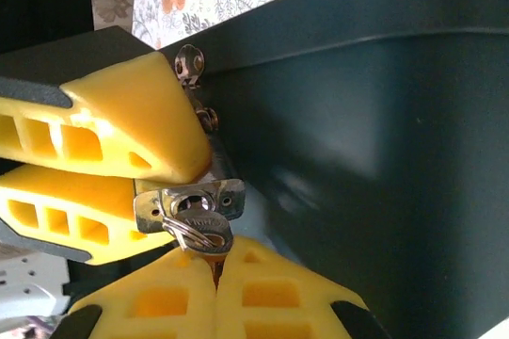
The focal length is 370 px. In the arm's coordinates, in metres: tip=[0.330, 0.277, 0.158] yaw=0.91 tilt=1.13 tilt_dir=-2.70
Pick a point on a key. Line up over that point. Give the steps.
Key: pixel (208, 240)
Spot straight below the gripper: (500, 191)
Offset right in the image ≈ 0.007 m, after correcting for the viewing angle (in raw pixels, the point is left of the landing spot)
Offset up in the image ≈ 0.008 m, after correcting for the viewing angle (in raw pixels, the point is below the landing spot)
Image right, in the arm's axes = (cos(yaw), sin(yaw)) = (cos(0.91), sin(0.91)) = (0.614, 0.790)
Image up, in the arm's axes = (-sin(yaw), cos(yaw)) = (-0.790, 0.614)
Move = offset right · image right + offset up · image up = 0.007 · (0.614, 0.790) + 0.008 · (-0.790, 0.614) = (-0.002, 0.010) m
Target = tip + move = (0.330, 0.277) + (-0.002, 0.010) = (0.328, 0.287) m
Distance to move = √((-0.002)² + 0.010²) = 0.010 m
Lined up to begin with (within 0.02 m)? 0.010 < 0.02, so yes
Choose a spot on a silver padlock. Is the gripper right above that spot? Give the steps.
Silver padlock: pixel (187, 204)
Spot straight below the gripper: (500, 191)
Offset right in the image ≈ -0.001 m
Offset up in the image ≈ 0.014 m, after correcting for the viewing angle (in raw pixels, the point is below the landing spot)
Image right, in the arm's axes = (cos(yaw), sin(yaw)) = (cos(0.91), sin(0.91)) = (0.614, 0.790)
Image up, in the arm's axes = (-sin(yaw), cos(yaw)) = (-0.790, 0.614)
Move = offset right · image right + offset up · image up = -0.001 · (0.614, 0.790) + 0.014 · (-0.790, 0.614) = (-0.012, 0.008) m
Target = tip + move = (0.330, 0.277) + (-0.012, 0.008) = (0.318, 0.285) m
Distance to move = √((-0.012)² + 0.008²) = 0.014 m
Lined up (within 0.02 m)? 0.014 < 0.02, so yes
